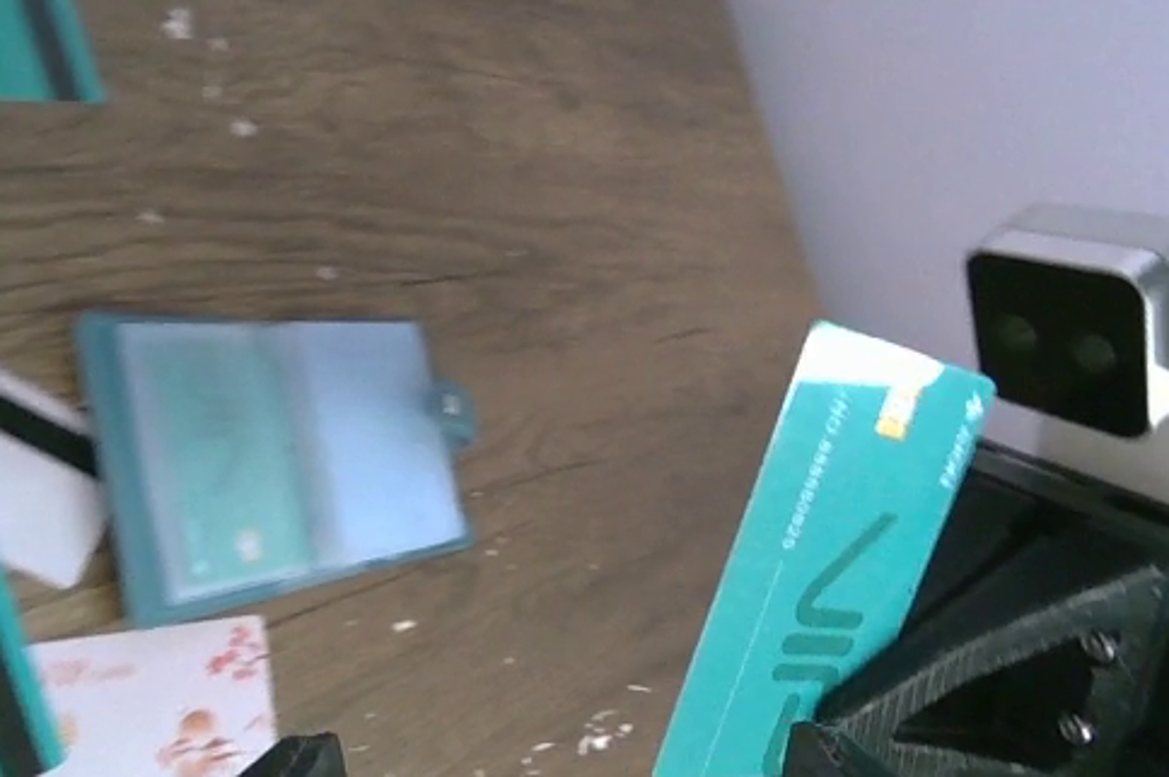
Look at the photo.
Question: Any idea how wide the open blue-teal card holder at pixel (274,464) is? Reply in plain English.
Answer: The width of the open blue-teal card holder at pixel (274,464) is 102 millimeters.

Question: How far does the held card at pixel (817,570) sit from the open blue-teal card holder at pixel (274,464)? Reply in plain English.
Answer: From the open blue-teal card holder at pixel (274,464) to the held card at pixel (817,570) it is 236 millimeters.

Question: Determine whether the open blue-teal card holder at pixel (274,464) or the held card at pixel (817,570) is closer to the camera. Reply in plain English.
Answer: In the depth comparison of the open blue-teal card holder at pixel (274,464) and the held card at pixel (817,570), the closer one is the held card.

